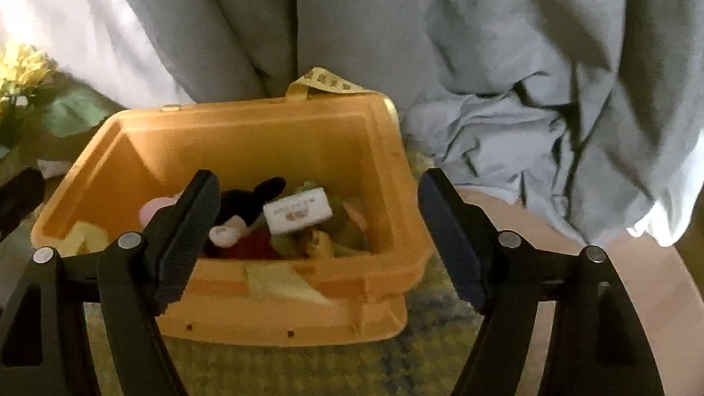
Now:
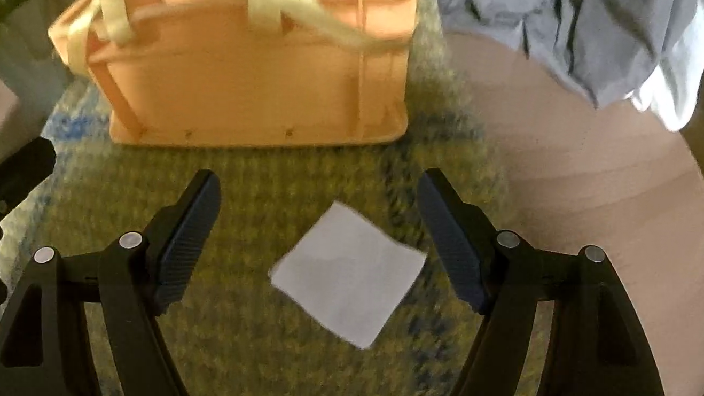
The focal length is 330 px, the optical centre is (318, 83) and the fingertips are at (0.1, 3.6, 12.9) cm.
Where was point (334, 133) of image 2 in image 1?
[335, 333]
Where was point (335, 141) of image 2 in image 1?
[336, 342]
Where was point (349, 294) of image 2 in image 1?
out of view
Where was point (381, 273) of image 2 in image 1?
out of view
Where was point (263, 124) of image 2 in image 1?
[266, 324]
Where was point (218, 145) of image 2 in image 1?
[221, 341]
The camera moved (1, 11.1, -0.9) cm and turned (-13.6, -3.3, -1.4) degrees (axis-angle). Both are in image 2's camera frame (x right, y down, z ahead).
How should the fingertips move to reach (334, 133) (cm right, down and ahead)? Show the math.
In image 1: (335, 333)
Lens distortion: too large to triangulate
Estimated depth ≈ 26.5 cm
Right of the camera = (x - centre x) · depth / focal length = (334 - 318) · 26.5 / 330 = 1.3 cm
Down from the camera = (y - centre y) · depth / focal length = (133 - 83) · 26.5 / 330 = 4.0 cm
From the fingertips = (right, down, depth) - fingertips = (1.3, 4.0, 26.5) - (0.1, 3.6, 12.9) = (1.2, 0.4, 13.6) cm
Would closing now pinch that exact spot? no
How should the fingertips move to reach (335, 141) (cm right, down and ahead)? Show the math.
In image 1: (336, 342)
Lens distortion: too large to triangulate
Estimated depth ≈ 26.1 cm
Right of the camera = (x - centre x) · depth / focal length = (335 - 318) · 26.1 / 330 = 1.3 cm
Down from the camera = (y - centre y) · depth / focal length = (141 - 83) · 26.1 / 330 = 4.6 cm
From the fingertips = (right, down, depth) - fingertips = (1.3, 4.6, 26.1) - (0.1, 3.6, 12.9) = (1.2, 1.0, 13.2) cm
Would closing now pinch that exact spot? no
